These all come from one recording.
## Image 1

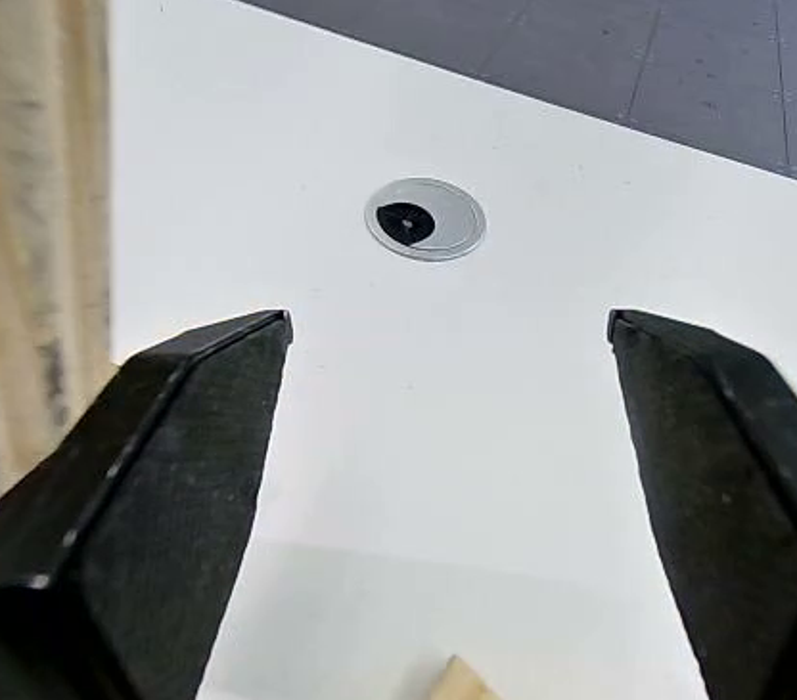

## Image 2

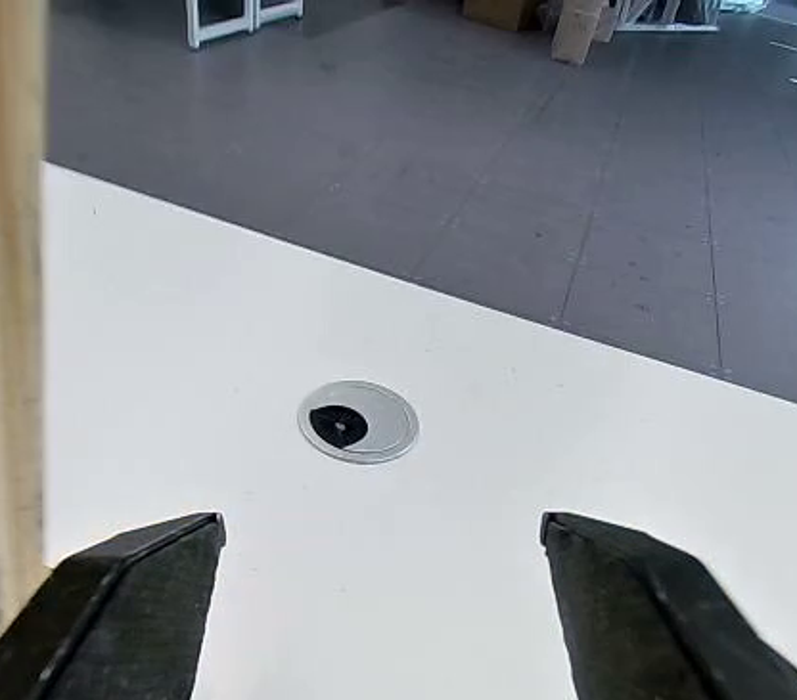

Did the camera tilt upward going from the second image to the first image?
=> no
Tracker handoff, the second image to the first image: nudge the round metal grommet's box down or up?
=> up
